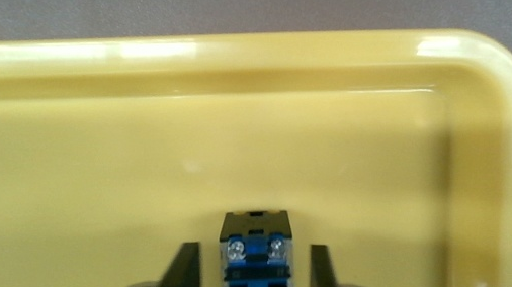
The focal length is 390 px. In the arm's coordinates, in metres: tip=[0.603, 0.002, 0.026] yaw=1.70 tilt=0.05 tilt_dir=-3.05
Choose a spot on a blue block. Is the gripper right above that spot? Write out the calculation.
Blue block: at (254, 280)
Where the gripper would land: (257, 267)
Error right in the image ~ -0.001 m
Error up in the image ~ -0.002 m
Image right, in the arm's axes = (cos(yaw), sin(yaw)) = (cos(1.70), sin(1.70)) = (-0.129, 0.992)
Image up, in the arm's axes = (-sin(yaw), cos(yaw)) = (-0.992, -0.129)
Move = error right * image right + error up * image up = -0.001 * (-0.129, 0.992) + (-0.002) * (-0.992, -0.129) = (0.002, -0.001) m
New position = tip + move = (0.603, 0.002) + (0.002, -0.001) = (0.605, 0.001) m
Distance to move = sqrt(0.002**2 + (-0.001)**2) = 0.002 m
Lined up (within 0.02 m)? 0.002 < 0.02, so yes
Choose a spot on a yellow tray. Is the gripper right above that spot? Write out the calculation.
Yellow tray: at (78, 184)
Where the gripper would land: (257, 267)
Error right in the image ~ -0.087 m
Error up in the image ~ 0.031 m
Image right, in the arm's axes = (cos(yaw), sin(yaw)) = (cos(1.70), sin(1.70)) = (-0.129, 0.992)
Image up, in the arm's axes = (-sin(yaw), cos(yaw)) = (-0.992, -0.129)
Move = error right * image right + error up * image up = -0.087 * (-0.129, 0.992) + 0.031 * (-0.992, -0.129) = (-0.020, -0.090) m
New position = tip + move = (0.603, 0.002) + (-0.020, -0.090) = (0.583, -0.088) m
Distance to move = sqrt((-0.020)**2 + (-0.090)**2) = 0.092 m
Lined up (within 0.02 m)? 0.092 >= 0.02, so no
